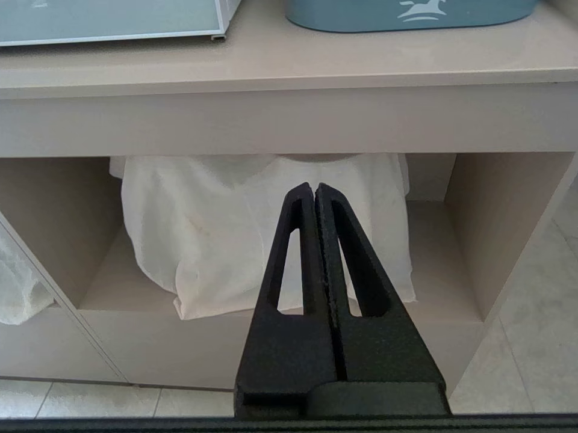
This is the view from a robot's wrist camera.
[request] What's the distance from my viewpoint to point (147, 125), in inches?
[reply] 18.6 in
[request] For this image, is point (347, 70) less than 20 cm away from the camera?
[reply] No
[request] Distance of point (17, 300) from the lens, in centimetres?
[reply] 81.5 cm
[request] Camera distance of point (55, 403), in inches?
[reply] 42.0 in
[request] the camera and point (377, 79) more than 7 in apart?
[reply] Yes
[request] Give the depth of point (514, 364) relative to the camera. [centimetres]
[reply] 110.0 cm
